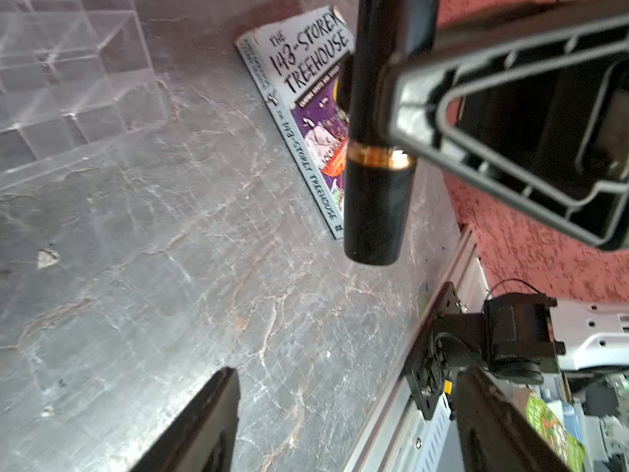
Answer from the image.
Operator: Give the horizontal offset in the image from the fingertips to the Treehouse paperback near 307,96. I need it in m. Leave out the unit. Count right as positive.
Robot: -0.037
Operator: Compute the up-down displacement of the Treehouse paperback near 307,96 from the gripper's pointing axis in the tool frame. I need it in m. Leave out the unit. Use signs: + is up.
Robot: 0.014
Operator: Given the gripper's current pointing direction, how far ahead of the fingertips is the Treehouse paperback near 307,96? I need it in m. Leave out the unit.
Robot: 0.262
